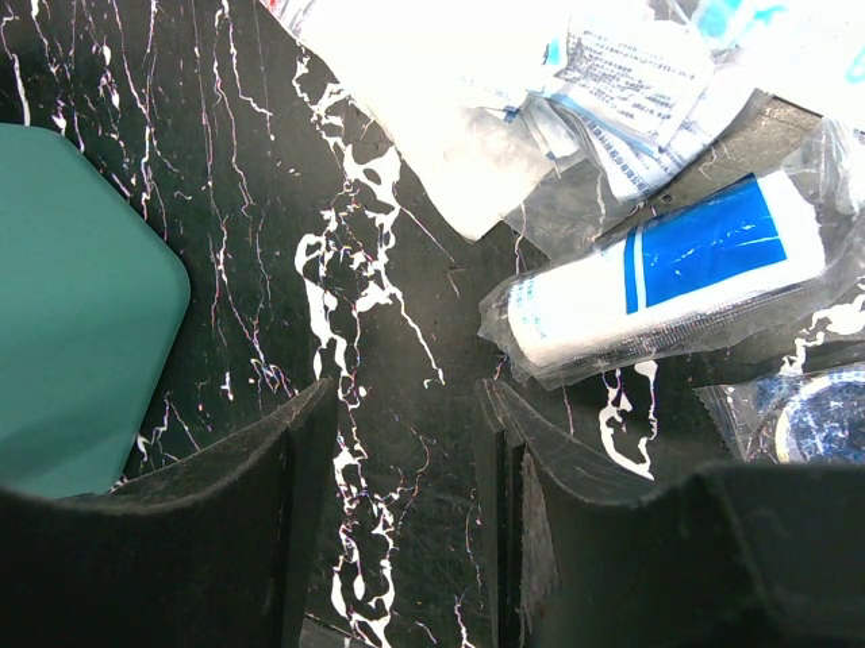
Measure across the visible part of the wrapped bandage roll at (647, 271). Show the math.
Real size ~ 3.4 cm
Endpoints: (630, 231), (679, 342)
Size in pixels = sqrt((679 - 630)**2 + (342 - 231)**2) = 121 px
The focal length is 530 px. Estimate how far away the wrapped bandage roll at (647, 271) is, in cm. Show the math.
Distance = focal length * real size / size in pixels = 530 * 3.4 / 121 = 14.9 cm
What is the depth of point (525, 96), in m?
0.141
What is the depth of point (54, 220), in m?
0.234
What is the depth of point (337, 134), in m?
0.216
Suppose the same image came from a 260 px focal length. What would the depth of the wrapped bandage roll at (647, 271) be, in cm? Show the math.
Distance = focal length * real size / size in pixels = 260 * 3.4 / 121 = 7.3 cm
